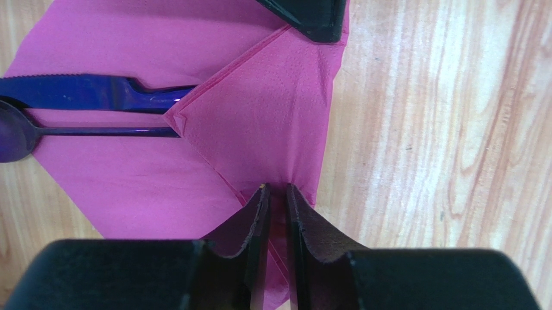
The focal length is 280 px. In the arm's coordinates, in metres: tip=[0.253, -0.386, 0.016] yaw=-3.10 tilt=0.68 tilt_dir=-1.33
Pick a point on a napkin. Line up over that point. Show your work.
Napkin: pixel (156, 187)
Spot straight below the gripper: (279, 190)
Error right in the picture ≈ -0.072 m
Error up in the picture ≈ -0.003 m
Picture right, in the arm's axes = (cos(yaw), sin(yaw)) = (cos(-3.10), sin(-3.10)) = (-0.999, -0.042)
Picture up, in the arm's axes = (-sin(yaw), cos(yaw)) = (0.042, -0.999)
Move = error right * picture right + error up * picture up = -0.072 * (-0.999, -0.042) + (-0.003) * (0.042, -0.999) = (0.072, 0.006) m
Target = tip + move = (0.253, -0.386) + (0.072, 0.006) = (0.325, -0.380) m
Distance to move = sqrt(0.072^2 + 0.006^2) = 0.072 m
Lined up before moving (within 0.02 m)? 0.072 >= 0.02, so no
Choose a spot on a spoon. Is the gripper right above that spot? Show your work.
Spoon: pixel (22, 134)
Spot straight below the gripper: (279, 190)
Error right in the picture ≈ -0.146 m
Error up in the picture ≈ 0.028 m
Picture right, in the arm's axes = (cos(yaw), sin(yaw)) = (cos(-3.10), sin(-3.10)) = (-0.999, -0.042)
Picture up, in the arm's axes = (-sin(yaw), cos(yaw)) = (0.042, -0.999)
Move = error right * picture right + error up * picture up = -0.146 * (-0.999, -0.042) + 0.028 * (0.042, -0.999) = (0.147, -0.022) m
Target = tip + move = (0.253, -0.386) + (0.147, -0.022) = (0.400, -0.408) m
Distance to move = sqrt(0.147^2 + (-0.022)^2) = 0.149 m
Lined up (within 0.02 m)? 0.149 >= 0.02, so no
